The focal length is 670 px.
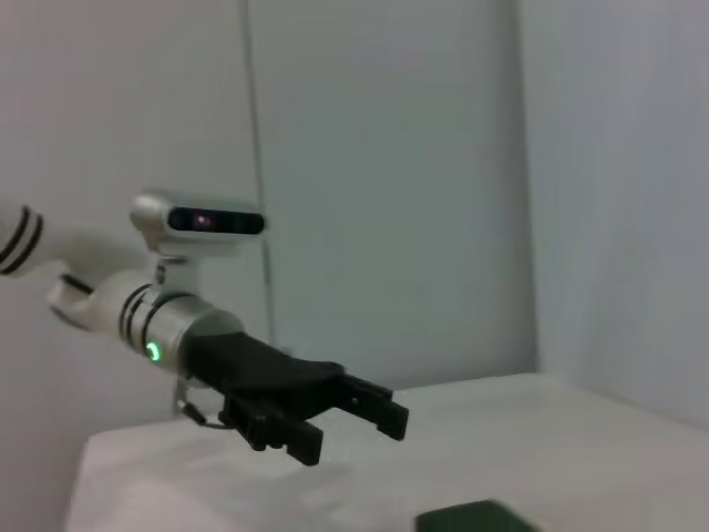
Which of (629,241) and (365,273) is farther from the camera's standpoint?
(365,273)

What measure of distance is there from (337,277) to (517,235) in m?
0.28

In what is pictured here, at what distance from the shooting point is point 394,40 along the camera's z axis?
0.89 meters

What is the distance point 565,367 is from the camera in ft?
3.00

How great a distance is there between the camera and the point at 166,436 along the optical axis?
0.76m

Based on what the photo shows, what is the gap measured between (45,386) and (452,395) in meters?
0.50

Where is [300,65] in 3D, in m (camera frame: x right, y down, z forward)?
(-0.077, -0.255, 0.851)

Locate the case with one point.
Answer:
[476,517]

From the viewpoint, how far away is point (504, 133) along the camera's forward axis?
0.95 metres

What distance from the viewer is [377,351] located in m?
0.93

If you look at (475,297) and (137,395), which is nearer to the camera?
(137,395)

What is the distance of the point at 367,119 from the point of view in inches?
34.92

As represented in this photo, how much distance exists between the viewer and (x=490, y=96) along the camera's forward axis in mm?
941

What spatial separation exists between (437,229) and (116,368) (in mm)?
453

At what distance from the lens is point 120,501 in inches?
23.35

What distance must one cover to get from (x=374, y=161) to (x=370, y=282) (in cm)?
16.3

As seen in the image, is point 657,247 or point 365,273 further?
point 365,273

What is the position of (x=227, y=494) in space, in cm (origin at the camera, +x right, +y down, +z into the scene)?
(-11.9, 20.2, 60.0)
